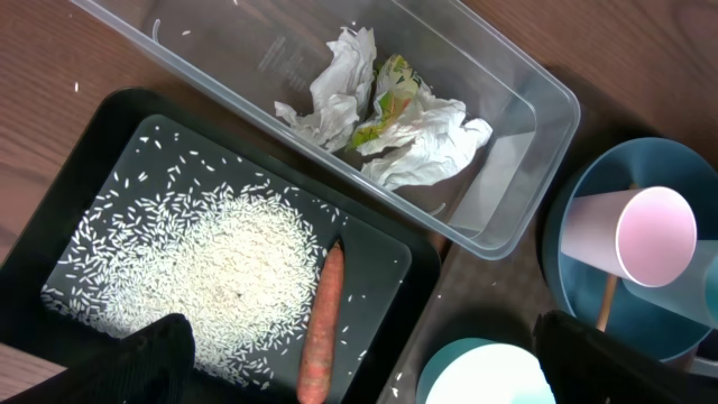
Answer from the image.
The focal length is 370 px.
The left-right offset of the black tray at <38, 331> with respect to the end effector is 22.7 centimeters to the left.
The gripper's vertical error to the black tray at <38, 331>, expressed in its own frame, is 12.2 centimeters down.
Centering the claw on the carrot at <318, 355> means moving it 3.3 centimeters to the left and 16.0 centimeters down.
